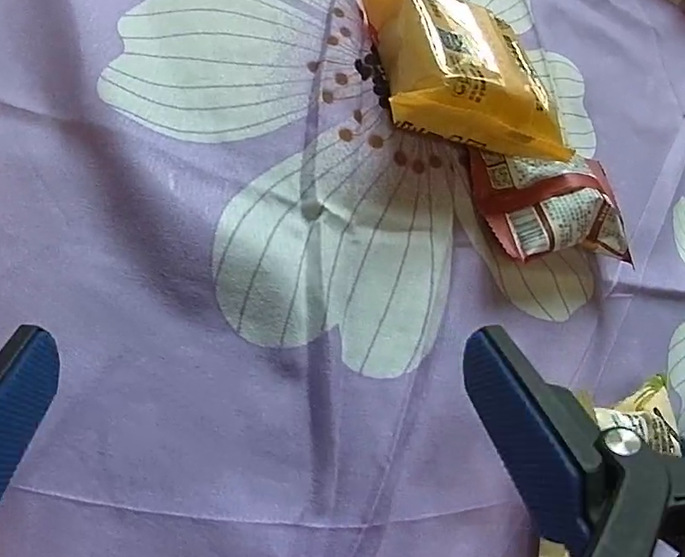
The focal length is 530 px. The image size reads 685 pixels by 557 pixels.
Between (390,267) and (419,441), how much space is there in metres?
0.060

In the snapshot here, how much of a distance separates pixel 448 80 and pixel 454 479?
0.137 m

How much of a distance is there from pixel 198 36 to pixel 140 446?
14.4 cm

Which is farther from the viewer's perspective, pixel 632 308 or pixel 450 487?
pixel 632 308

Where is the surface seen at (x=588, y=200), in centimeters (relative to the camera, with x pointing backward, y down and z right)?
(-20.3, -2.9, 10.4)

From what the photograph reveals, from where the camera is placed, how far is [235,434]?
0.470 feet

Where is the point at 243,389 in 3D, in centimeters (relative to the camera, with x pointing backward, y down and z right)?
(-14.8, 3.2, -2.8)

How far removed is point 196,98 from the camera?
0.549 ft

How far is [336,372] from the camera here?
0.161 metres

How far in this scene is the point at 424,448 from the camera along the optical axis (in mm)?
165

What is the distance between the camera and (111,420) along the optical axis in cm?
13.0

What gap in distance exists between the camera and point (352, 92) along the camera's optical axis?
0.197 m

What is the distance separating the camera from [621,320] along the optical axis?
222 mm

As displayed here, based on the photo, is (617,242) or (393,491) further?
(617,242)

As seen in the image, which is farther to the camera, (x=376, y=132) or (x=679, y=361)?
(x=679, y=361)

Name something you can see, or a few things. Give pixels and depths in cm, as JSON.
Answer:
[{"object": "purple flowered sheet", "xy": [95, 243], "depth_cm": 14.1}]

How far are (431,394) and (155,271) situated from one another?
97 mm

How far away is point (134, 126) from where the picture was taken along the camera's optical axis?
0.153 m
